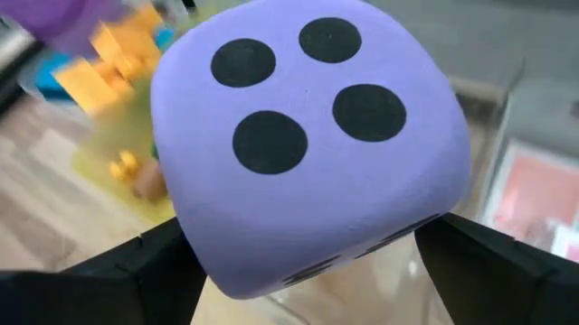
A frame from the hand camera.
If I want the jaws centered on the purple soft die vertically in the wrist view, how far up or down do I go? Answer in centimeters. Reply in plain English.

Just 3.6 centimeters up.

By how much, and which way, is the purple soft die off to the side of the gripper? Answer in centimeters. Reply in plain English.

0.5 centimeters left to line up with the purple soft die.

